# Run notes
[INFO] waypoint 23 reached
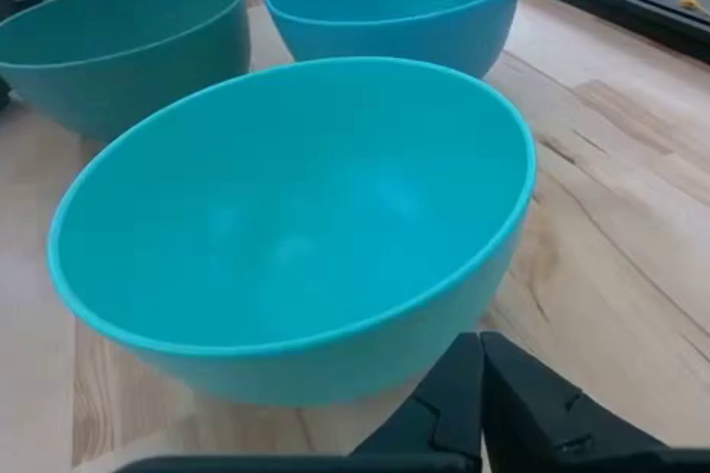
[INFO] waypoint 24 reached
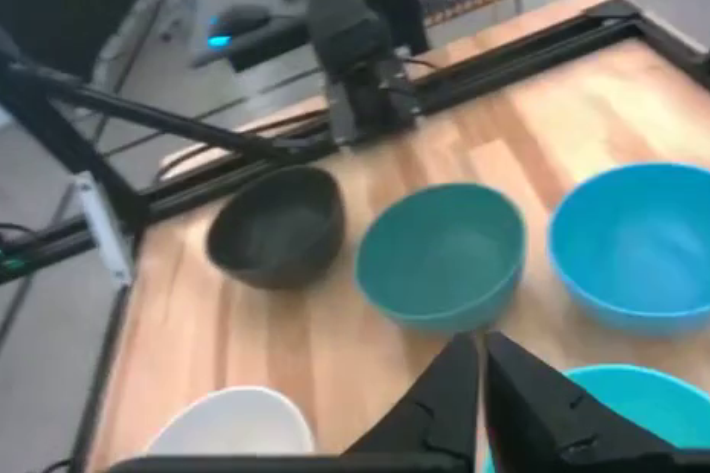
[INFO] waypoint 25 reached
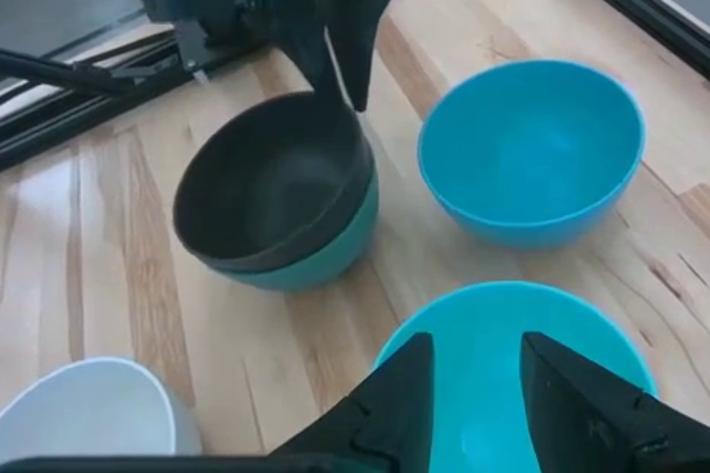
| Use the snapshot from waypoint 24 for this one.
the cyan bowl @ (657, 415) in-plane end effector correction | right 129 mm / down 137 mm |
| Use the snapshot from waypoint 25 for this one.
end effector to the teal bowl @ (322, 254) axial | 216 mm |
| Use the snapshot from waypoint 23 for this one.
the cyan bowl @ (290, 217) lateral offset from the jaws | left 72 mm |
